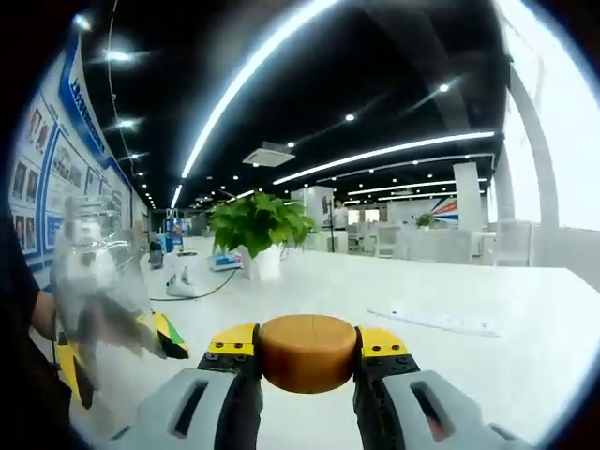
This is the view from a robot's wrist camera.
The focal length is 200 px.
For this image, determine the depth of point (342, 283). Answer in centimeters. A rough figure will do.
63 cm
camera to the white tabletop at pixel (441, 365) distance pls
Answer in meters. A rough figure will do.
0.18 m
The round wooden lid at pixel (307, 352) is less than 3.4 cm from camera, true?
no
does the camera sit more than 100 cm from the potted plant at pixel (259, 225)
no
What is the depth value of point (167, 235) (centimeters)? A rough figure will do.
125 cm
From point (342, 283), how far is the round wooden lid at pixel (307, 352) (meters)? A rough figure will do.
0.58 m
